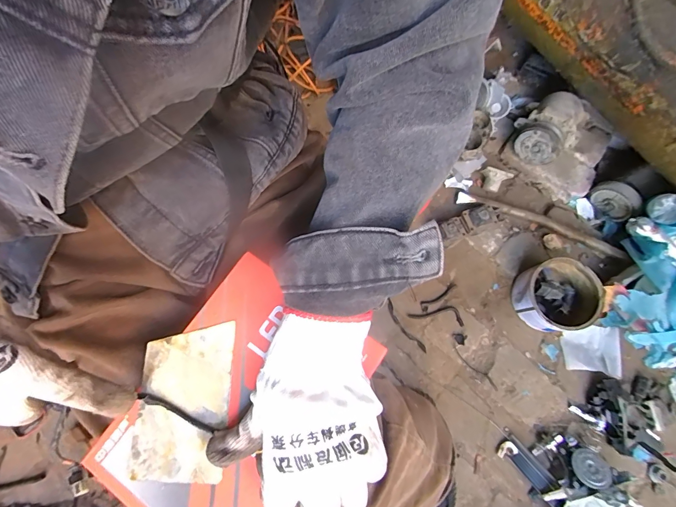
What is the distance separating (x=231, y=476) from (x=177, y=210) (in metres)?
0.224

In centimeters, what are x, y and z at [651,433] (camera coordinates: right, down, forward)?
(65.3, 37.6, 74.5)

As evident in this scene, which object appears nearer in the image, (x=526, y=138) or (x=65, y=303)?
(x=65, y=303)

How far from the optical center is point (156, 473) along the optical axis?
0.905 feet

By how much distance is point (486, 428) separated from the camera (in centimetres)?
76.4

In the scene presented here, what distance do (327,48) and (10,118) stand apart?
0.179 m

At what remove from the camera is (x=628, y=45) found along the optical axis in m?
0.661

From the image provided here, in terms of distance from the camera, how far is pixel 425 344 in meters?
0.808

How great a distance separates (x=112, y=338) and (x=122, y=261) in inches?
2.95

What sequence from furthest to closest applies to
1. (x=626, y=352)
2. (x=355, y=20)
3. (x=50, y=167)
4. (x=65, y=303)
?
(x=626, y=352)
(x=65, y=303)
(x=355, y=20)
(x=50, y=167)

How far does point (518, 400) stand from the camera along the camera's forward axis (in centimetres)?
78.3

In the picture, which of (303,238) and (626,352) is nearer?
(303,238)

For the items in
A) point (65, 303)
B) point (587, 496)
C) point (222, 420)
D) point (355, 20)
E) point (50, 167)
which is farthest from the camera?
point (587, 496)

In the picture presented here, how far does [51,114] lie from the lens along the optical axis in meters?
0.125

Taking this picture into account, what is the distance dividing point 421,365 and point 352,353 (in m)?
0.583

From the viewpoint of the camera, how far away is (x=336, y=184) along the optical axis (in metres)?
0.239

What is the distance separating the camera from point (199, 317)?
1.000ft

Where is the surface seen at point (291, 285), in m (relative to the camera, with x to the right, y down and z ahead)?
(-0.031, 0.022, 0.242)

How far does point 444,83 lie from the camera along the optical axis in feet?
0.706

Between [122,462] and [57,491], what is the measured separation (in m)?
0.672

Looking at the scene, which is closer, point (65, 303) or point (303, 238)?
point (303, 238)

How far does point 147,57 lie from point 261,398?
0.699 ft

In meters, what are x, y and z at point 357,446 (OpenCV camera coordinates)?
(0.013, 0.131, 0.243)
